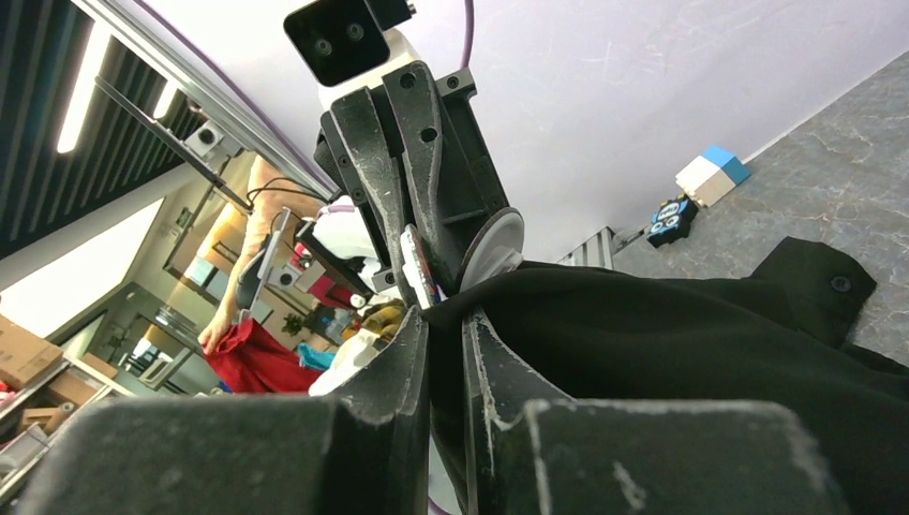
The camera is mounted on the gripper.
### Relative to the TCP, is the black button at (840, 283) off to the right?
Yes.

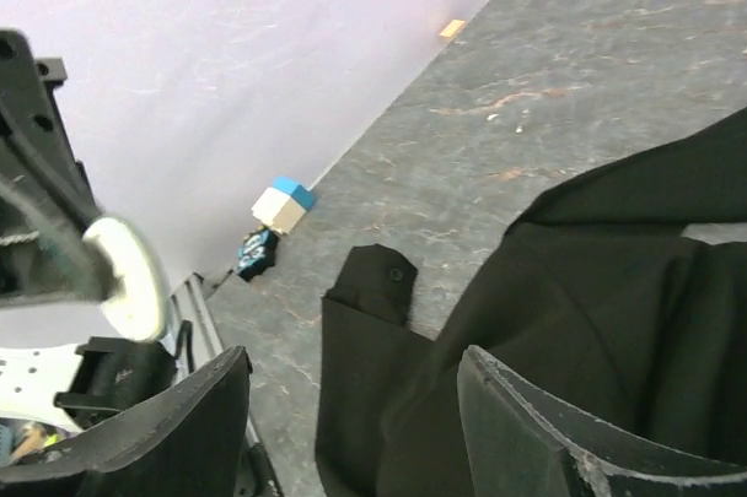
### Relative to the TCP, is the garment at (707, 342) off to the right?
Yes.

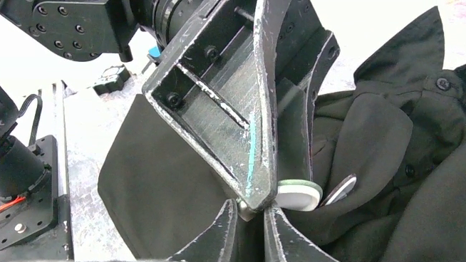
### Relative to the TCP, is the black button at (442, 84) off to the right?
Yes.

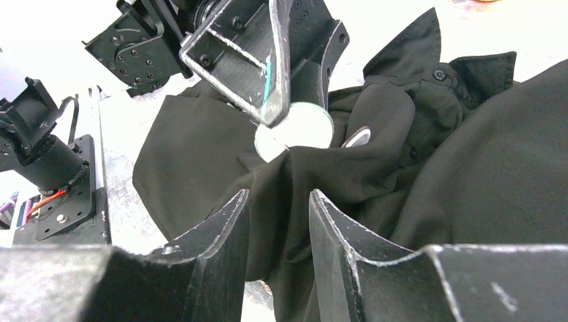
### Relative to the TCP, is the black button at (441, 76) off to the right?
Yes.

